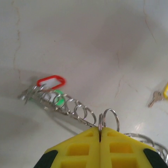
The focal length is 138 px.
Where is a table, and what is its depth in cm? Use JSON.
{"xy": [91, 42], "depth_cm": 24.5}
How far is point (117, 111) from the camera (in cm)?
22.0
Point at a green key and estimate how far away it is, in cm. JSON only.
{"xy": [59, 99], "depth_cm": 19.9}
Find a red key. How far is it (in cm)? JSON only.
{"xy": [51, 81], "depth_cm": 20.3}
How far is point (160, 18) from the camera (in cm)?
32.2
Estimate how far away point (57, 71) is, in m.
0.211
